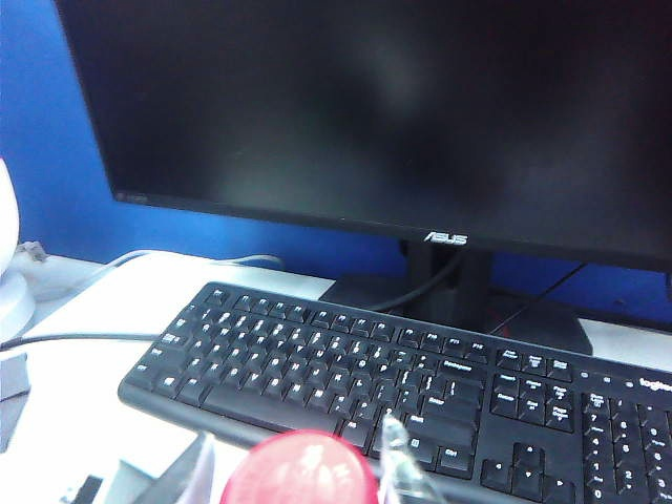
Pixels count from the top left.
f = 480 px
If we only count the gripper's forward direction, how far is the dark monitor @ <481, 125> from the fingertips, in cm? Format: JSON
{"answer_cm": 25.0}
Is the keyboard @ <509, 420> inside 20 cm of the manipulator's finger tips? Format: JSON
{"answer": false}
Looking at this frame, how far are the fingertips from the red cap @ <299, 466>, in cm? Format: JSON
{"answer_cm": 0.7}
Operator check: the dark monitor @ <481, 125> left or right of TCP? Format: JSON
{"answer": "right"}
